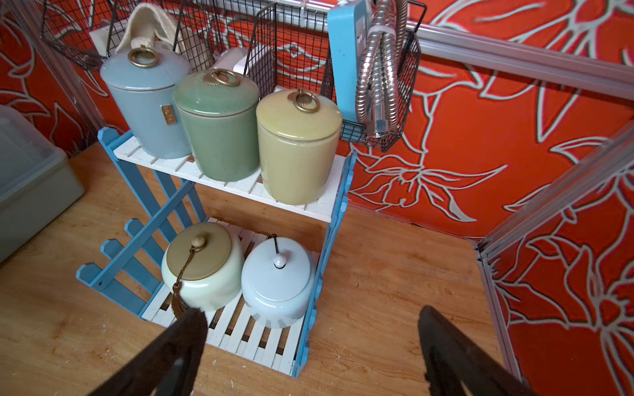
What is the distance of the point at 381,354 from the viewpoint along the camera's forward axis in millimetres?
407

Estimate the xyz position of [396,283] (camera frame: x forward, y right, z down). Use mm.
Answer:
(495, 192, 189)

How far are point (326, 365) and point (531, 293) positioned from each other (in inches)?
18.18

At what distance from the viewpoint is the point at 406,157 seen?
507 millimetres

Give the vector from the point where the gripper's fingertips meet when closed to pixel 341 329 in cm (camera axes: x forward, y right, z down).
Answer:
(33.0, 5.9, 19.4)

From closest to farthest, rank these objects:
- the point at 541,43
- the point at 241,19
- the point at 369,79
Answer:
the point at 369,79 < the point at 541,43 < the point at 241,19

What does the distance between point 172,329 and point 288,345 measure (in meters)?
0.372

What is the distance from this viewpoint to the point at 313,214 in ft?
0.821

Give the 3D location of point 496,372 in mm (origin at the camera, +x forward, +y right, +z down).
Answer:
(60, 50, 46)

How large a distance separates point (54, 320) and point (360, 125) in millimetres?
594

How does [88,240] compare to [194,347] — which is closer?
[194,347]

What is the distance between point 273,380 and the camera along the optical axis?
0.368 metres

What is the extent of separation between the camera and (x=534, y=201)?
483 millimetres

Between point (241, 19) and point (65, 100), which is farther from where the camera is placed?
point (65, 100)

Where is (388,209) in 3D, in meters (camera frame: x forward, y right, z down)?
(0.626, 0.220, 0.042)

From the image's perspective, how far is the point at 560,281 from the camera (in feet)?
1.396

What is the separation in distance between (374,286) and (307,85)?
1.388ft

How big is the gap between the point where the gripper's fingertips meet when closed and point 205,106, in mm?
181

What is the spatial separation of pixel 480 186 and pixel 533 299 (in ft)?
0.792

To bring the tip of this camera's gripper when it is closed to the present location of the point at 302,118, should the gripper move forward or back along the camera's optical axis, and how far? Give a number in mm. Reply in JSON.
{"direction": "forward", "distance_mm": 89}

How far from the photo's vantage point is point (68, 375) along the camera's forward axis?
34.4cm

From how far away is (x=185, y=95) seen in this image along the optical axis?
0.196 m

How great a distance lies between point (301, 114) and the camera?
0.611 feet

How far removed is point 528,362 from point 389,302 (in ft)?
0.961

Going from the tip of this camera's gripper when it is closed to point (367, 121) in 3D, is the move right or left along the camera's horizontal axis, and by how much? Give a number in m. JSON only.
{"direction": "right", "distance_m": 0.072}

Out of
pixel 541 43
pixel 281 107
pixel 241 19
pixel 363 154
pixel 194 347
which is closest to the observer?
pixel 194 347
